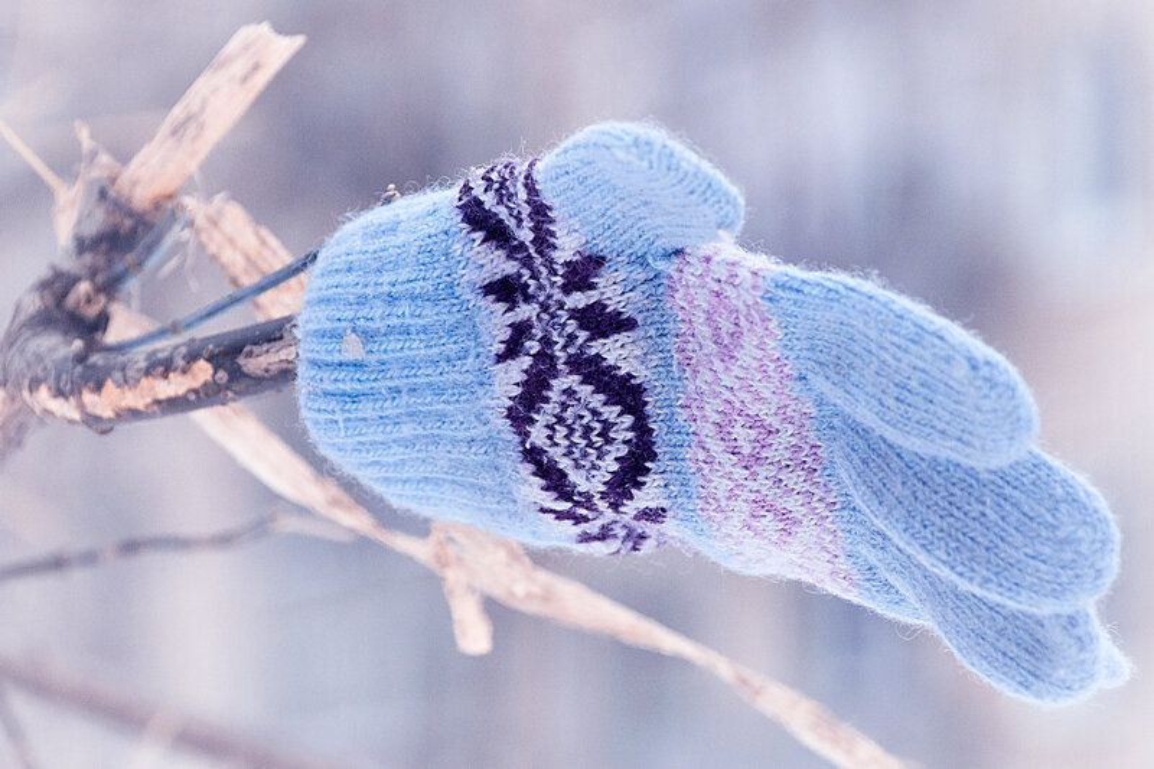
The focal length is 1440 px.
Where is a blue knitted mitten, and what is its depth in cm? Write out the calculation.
Location: (697, 407)
Opposite edges: (322, 251), (1112, 569)
Span in the image = √((1112 − 322)² + (569 − 251)²) = 852 px
True span ≈ 20.5 cm
Depth = focal length × true span / span in the image = 1440 × 20.5 / 852 = 34.6 cm
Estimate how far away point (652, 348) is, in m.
0.350
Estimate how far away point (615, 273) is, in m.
0.345
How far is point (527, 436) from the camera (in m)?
0.365
